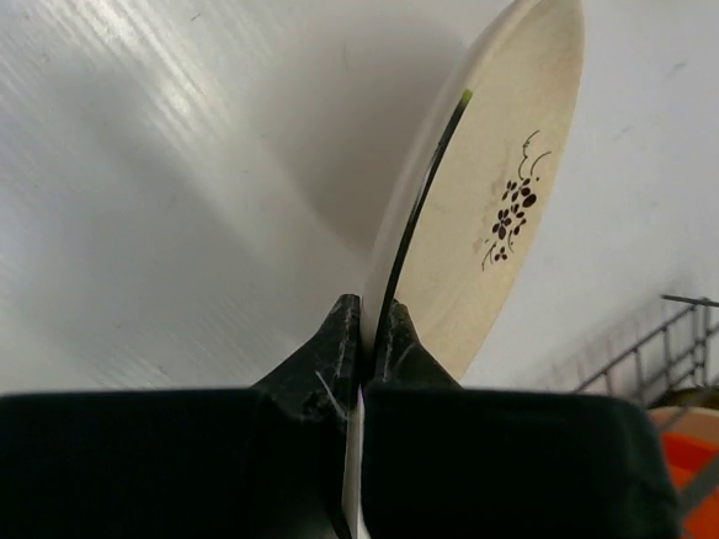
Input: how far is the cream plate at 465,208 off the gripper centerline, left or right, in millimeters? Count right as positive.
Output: +34
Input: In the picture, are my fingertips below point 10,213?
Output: yes
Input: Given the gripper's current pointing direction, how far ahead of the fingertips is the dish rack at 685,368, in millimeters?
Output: 102
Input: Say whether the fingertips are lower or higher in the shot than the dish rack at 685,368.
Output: higher
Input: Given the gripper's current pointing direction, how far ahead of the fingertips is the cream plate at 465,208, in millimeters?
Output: 54
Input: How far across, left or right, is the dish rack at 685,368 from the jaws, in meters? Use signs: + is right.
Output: +0.248
